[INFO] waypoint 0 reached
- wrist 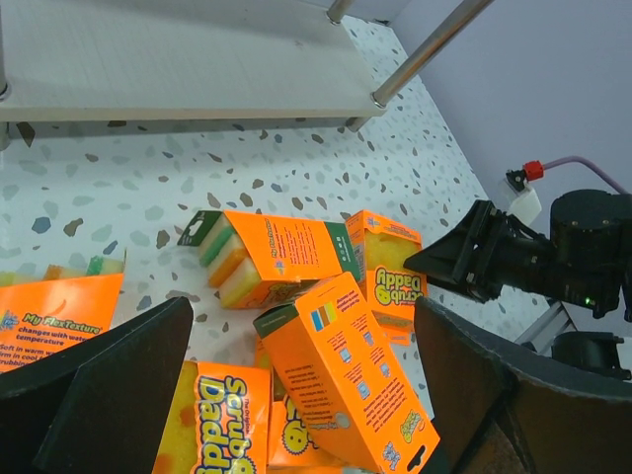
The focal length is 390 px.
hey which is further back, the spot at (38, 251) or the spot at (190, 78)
The spot at (190, 78).
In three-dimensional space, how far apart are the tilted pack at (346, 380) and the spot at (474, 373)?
20.8 centimeters.
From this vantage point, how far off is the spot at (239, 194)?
44.1 centimeters.
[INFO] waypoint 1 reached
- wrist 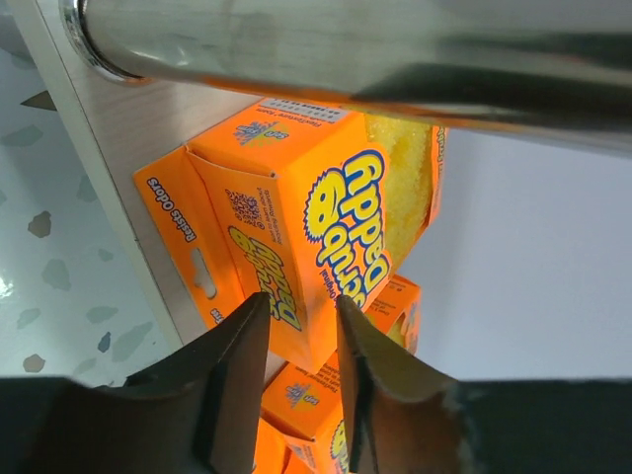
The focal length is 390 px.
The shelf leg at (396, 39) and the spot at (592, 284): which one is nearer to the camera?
The shelf leg at (396, 39).
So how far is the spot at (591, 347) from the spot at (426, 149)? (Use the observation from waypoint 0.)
42.7 centimeters.
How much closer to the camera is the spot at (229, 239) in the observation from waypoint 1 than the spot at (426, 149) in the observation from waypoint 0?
59.2 centimeters.
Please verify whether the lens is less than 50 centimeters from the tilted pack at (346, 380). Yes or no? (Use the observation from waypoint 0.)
Yes.
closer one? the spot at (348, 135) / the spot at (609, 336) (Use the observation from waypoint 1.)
The spot at (348, 135).
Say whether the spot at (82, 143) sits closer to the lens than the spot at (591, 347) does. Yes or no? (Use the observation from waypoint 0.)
Yes.
